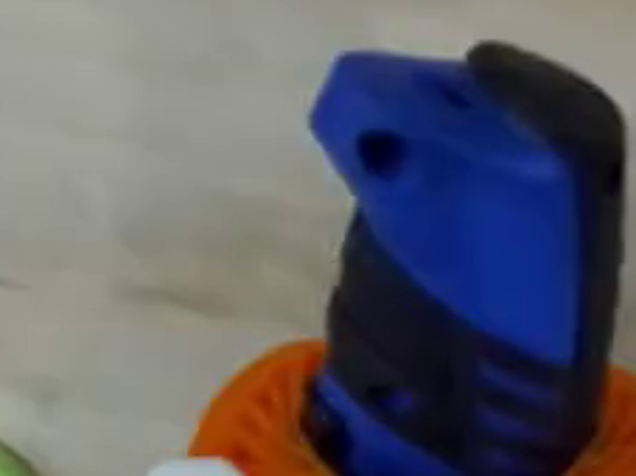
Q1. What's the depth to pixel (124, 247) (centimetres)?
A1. 42.5

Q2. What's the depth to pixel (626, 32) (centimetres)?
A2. 37.4

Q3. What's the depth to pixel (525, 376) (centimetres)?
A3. 15.4

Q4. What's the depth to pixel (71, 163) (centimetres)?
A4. 43.0

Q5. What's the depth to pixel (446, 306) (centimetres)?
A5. 15.5

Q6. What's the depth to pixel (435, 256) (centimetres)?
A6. 15.4

